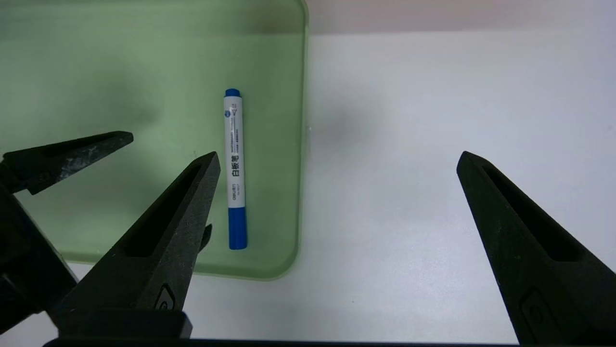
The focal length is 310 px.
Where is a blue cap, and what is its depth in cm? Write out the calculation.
Position in the image: (238, 230)
Edge pixels: (237, 208), (238, 250)
Size in pixels = sqrt((238 - 237)**2 + (250 - 208)**2) = 42 px
Actual size ~ 3.8 cm
Distance from the camera = focal length * actual size / size in pixels = 310 * 3.8 / 42 = 28.0 cm
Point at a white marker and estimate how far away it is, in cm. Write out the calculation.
Position in the image: (234, 124)
Edge pixels: (232, 88), (238, 249)
Size in pixels = sqrt((238 - 232)**2 + (249 - 88)**2) = 161 px
Actual size ~ 14.5 cm
Distance from the camera = focal length * actual size / size in pixels = 310 * 14.5 / 161 = 27.9 cm
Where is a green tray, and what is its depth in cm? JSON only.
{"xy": [127, 65], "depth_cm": 31.2}
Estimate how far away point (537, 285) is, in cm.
7.3
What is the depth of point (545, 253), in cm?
7.3
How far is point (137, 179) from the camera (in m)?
0.31
